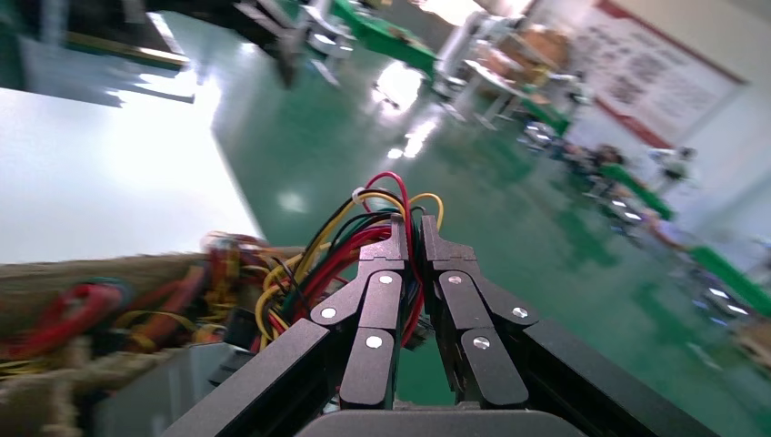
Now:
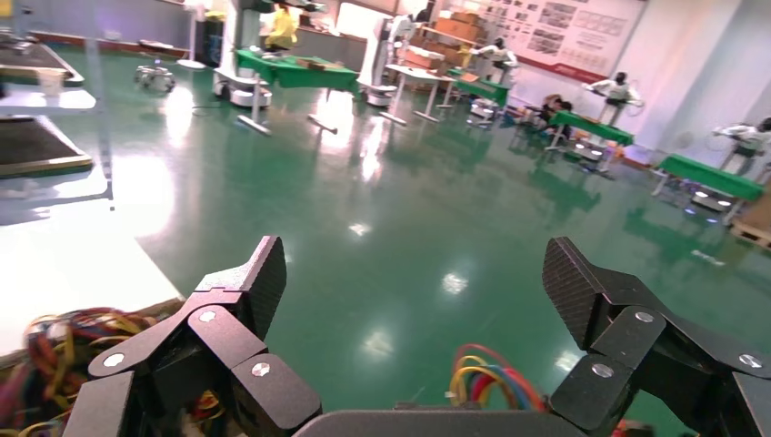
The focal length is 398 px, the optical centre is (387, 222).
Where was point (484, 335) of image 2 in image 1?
hidden
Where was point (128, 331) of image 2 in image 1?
[272, 266]
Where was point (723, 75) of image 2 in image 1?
out of view
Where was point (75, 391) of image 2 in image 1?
[224, 301]
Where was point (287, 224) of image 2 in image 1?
[330, 181]
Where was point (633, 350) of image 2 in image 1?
on the gripper
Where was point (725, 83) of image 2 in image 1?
out of view
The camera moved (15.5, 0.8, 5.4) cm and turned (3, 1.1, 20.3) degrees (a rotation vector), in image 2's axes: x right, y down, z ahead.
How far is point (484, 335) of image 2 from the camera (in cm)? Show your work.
Same point in image 1: hidden, so can't triangulate
Depth by eye ≈ 191.7 cm
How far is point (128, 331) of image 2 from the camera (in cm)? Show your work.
Same point in image 1: (272, 266)
Lens distortion: small
Corrected for the turn = (272, 266) rotated by (-3, -1.1, -20.3) degrees = (289, 326)
Shift in x = 289 - 128 = 161 px
Pixels from centre = 289 - 387 = -98 px
Depth = (focal length * move right - pixels from centre * move ahead) / shift = (398 * 15.5 - (-98) * 5.4) / 161 = (6169 - (-529.2)) / 161 = 6698.2 / 161 = 41.6 cm
